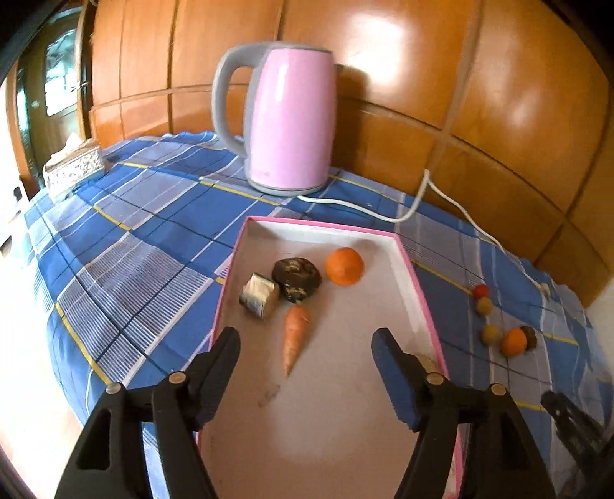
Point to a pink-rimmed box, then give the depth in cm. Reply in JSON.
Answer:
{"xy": [419, 297], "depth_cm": 21.6}

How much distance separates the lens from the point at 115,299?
18.6cm

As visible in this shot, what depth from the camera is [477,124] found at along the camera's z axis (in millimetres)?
295

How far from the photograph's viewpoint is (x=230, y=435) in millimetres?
132

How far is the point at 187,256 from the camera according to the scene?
0.812 ft

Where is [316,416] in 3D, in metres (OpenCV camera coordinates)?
(0.008, 0.112, 0.152)

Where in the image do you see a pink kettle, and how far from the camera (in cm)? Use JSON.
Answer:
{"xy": [290, 119], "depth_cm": 27.5}

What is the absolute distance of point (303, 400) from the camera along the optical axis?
0.524ft

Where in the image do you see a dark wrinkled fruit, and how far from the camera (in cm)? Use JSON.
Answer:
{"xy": [296, 278], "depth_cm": 21.3}

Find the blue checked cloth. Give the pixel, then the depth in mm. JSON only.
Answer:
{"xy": [127, 253], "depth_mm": 237}

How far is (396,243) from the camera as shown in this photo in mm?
270

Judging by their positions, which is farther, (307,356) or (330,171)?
(330,171)

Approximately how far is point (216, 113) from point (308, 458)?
1.307 ft

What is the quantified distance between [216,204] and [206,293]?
0.545 ft

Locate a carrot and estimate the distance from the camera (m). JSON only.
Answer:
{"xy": [294, 338], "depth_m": 0.182}

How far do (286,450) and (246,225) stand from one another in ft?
0.73

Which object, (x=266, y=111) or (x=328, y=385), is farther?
(x=266, y=111)

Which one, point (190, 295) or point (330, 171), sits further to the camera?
point (330, 171)

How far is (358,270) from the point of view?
0.744ft

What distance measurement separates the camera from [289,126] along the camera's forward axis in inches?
11.10

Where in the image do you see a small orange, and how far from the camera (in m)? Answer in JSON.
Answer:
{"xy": [344, 266], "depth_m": 0.224}

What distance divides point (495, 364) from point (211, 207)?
44.4 centimetres

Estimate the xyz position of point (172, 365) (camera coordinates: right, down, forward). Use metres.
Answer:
(-0.109, 0.080, 0.159)
